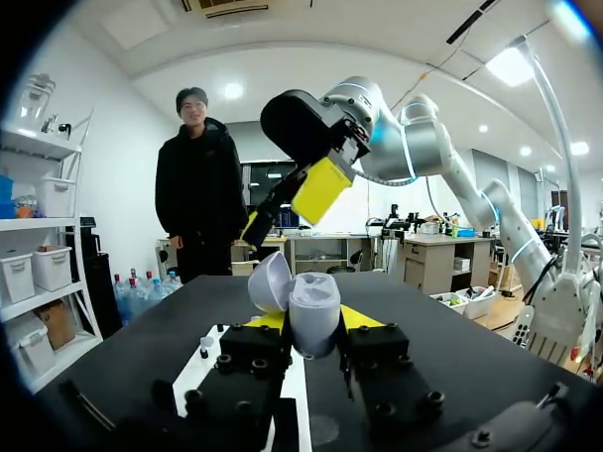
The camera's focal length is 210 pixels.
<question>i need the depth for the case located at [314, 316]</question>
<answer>9.3 cm or so.</answer>
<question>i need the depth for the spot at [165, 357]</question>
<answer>21.3 cm or so.</answer>
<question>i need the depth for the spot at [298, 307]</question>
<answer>9.5 cm or so.</answer>
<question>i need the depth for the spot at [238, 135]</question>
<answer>303.1 cm or so.</answer>
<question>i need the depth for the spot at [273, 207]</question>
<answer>22.8 cm or so.</answer>
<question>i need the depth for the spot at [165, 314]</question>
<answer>35.0 cm or so.</answer>
